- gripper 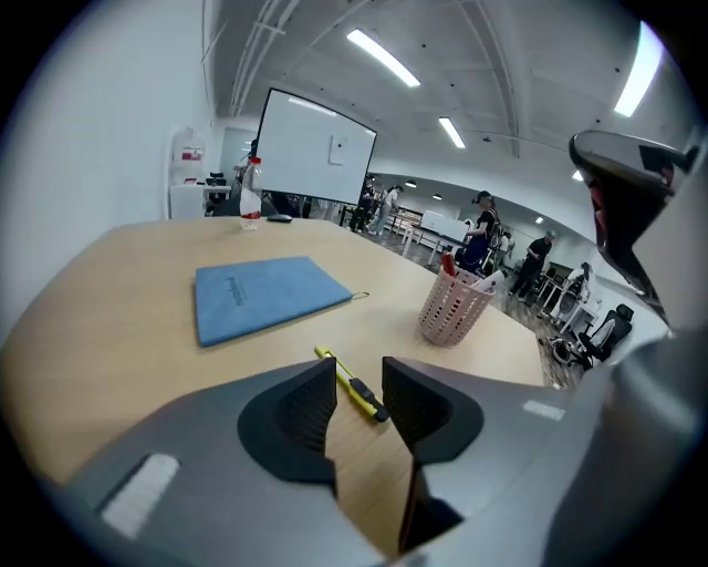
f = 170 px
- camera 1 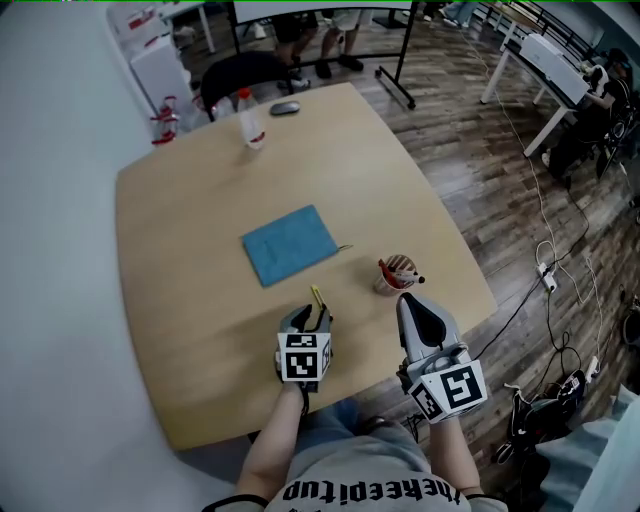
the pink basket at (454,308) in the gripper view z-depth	7.5 in.
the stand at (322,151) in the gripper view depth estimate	50.7 in.
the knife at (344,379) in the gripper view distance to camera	5.6 in.
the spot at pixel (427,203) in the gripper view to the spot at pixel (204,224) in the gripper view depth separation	184.8 in.
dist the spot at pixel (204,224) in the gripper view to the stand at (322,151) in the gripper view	51.9 in.
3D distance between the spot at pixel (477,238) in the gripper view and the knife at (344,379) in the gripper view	102.8 in.
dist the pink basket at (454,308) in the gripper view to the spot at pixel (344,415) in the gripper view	6.7 in.
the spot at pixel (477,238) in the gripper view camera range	79.0 in.
